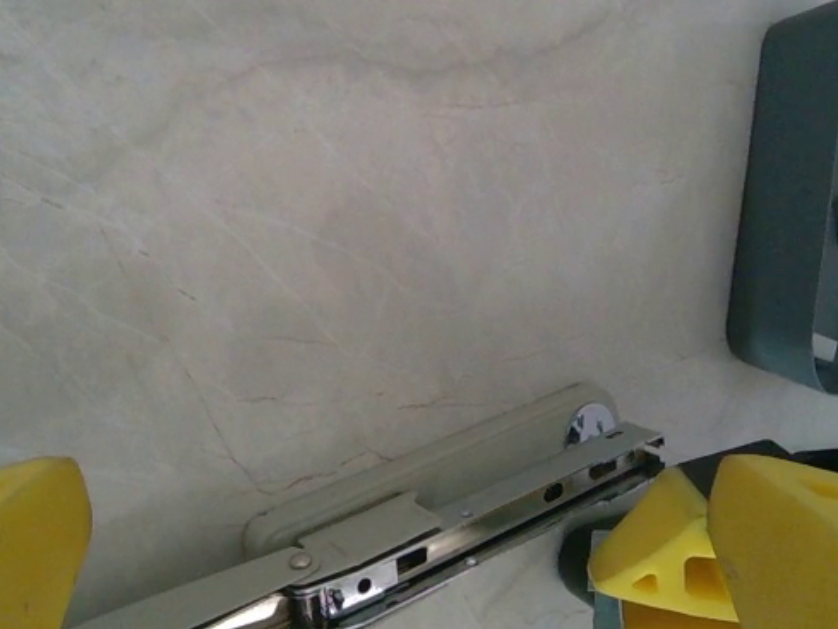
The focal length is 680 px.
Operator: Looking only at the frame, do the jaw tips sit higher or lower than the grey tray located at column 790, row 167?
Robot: In the frame, the jaw tips appear lower than the grey tray located at column 790, row 167.
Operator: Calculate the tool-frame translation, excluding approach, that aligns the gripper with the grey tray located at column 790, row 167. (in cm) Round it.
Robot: The in-plane displacement from the gripper axis to the grey tray located at column 790, row 167 amounts to 18 centimeters to the right and 3 centimeters down.
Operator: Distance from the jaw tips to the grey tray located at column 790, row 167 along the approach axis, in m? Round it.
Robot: Measured along the approach axis, the fingertips are short of the grey tray located at column 790, row 167 by 0.22 meters.
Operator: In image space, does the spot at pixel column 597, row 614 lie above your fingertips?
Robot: No.
